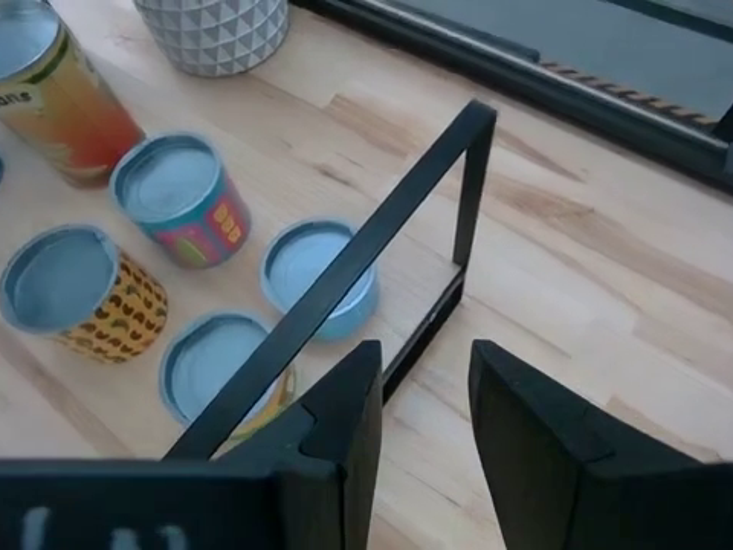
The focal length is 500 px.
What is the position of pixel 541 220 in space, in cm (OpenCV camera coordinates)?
(13.0, -4.0, 36.5)

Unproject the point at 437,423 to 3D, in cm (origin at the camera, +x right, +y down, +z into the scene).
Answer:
(4.5, 9.3, 31.0)

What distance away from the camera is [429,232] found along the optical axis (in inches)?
14.65

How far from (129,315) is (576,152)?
340 mm

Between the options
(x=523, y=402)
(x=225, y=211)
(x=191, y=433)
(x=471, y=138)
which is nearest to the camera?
(x=523, y=402)

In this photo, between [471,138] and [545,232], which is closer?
[471,138]

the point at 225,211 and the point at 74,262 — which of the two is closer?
the point at 74,262

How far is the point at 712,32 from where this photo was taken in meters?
1.569

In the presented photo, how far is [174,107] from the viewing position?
46.0 centimetres

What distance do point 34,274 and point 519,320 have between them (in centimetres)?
29.3

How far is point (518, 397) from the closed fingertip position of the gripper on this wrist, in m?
0.034

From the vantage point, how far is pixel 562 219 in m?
0.364

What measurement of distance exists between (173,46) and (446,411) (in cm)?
39.1

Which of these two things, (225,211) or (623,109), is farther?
(623,109)

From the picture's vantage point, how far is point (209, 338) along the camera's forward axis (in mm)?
279

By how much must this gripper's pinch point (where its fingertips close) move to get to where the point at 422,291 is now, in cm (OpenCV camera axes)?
(2.1, -0.9, 20.3)

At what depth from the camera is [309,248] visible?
29.6cm

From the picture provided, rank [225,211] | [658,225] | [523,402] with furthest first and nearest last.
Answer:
[658,225] → [225,211] → [523,402]

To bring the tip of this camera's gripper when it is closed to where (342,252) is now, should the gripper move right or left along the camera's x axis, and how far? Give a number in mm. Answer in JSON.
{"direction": "left", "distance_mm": 22}

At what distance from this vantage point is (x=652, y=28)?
1605 mm

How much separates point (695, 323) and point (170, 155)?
35.2 cm

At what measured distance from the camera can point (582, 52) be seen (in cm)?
158.8

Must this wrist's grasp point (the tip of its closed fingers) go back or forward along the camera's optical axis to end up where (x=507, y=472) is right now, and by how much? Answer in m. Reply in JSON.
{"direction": "back", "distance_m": 0.027}

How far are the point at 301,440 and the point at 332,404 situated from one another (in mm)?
11

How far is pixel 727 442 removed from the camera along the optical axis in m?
0.286

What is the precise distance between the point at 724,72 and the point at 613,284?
1613 millimetres

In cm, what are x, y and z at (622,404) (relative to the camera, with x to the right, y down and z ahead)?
(15.9, 8.0, 30.2)
